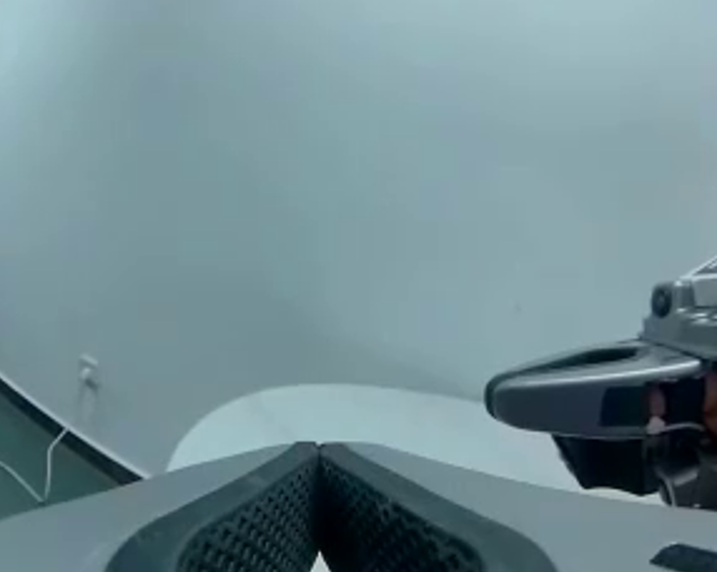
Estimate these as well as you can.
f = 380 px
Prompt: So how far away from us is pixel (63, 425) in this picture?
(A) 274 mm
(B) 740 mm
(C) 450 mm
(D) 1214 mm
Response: (D) 1214 mm

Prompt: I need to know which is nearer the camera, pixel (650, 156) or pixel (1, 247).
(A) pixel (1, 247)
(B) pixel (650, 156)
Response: (B) pixel (650, 156)

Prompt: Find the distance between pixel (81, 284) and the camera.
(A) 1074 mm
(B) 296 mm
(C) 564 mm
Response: (A) 1074 mm

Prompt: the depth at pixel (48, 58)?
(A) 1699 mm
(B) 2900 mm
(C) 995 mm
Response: (C) 995 mm

